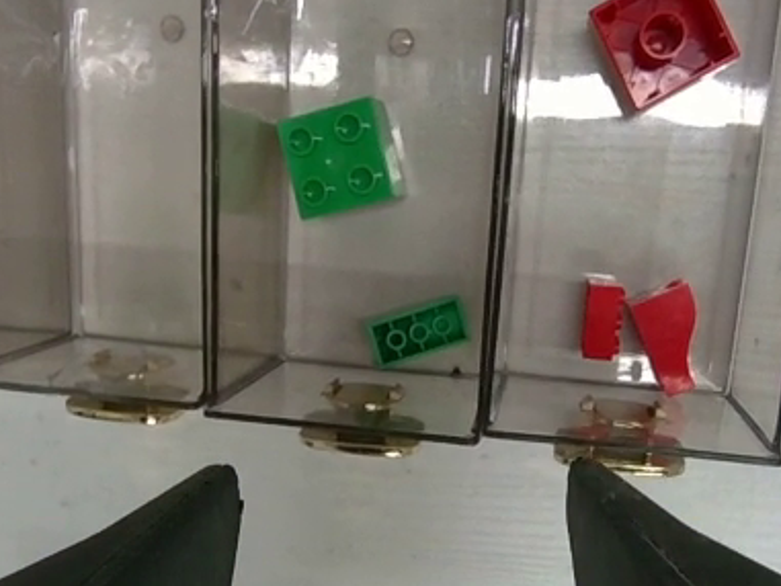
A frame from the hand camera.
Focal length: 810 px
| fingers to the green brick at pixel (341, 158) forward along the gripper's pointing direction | 133 millimetres |
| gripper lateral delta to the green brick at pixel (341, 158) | 22 millimetres left |
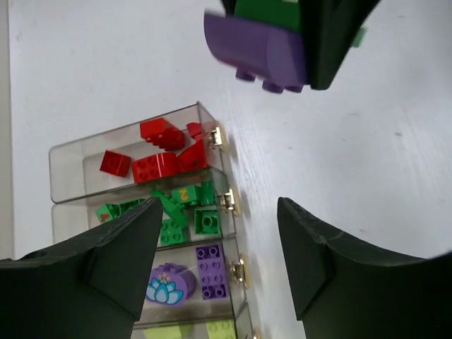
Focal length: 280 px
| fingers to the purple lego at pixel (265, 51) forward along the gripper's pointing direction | 11 millimetres |
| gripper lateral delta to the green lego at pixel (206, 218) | 20 millimetres left |
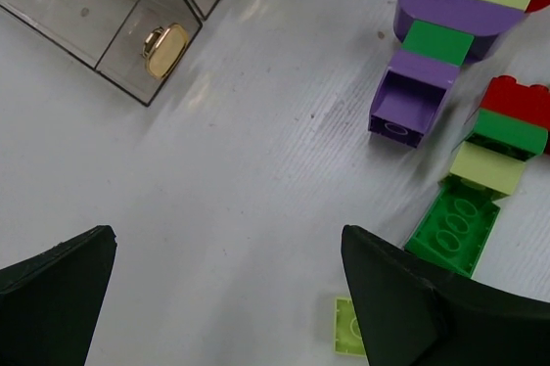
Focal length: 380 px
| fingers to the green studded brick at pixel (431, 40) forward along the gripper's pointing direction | 107 millimetres |
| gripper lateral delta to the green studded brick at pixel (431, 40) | 108 millimetres right |
